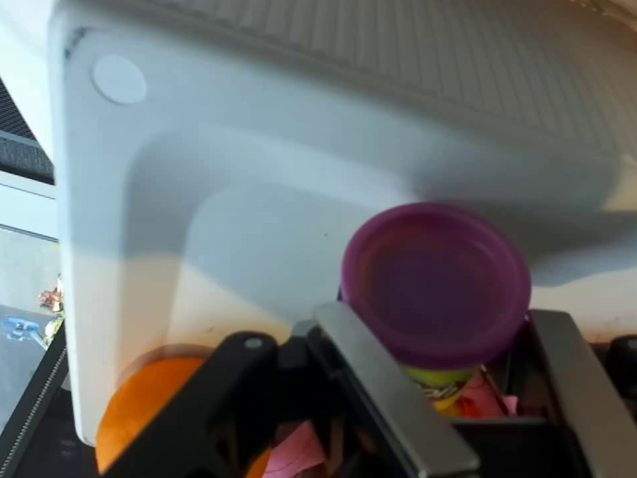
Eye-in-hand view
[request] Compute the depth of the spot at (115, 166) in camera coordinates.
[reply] approximately 6 inches
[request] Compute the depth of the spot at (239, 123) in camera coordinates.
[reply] approximately 5 inches
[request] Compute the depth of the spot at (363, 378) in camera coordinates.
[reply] approximately 4 inches
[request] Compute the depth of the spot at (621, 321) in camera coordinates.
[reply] approximately 7 inches
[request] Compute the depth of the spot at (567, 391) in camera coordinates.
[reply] approximately 4 inches
